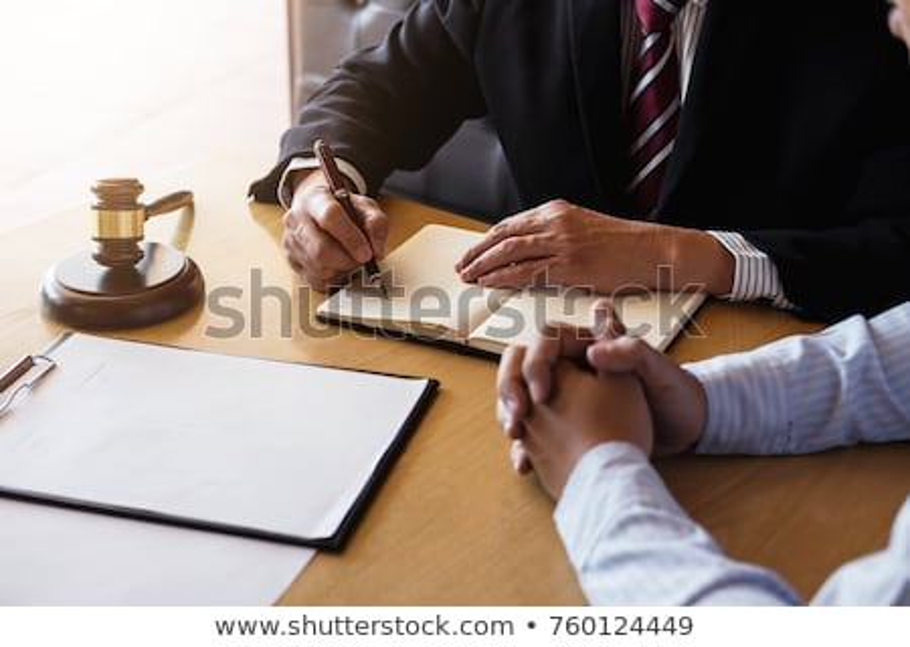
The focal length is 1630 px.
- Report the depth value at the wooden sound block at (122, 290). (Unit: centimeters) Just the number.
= 109.6
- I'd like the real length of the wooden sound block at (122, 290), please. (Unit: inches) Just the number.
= 4.3
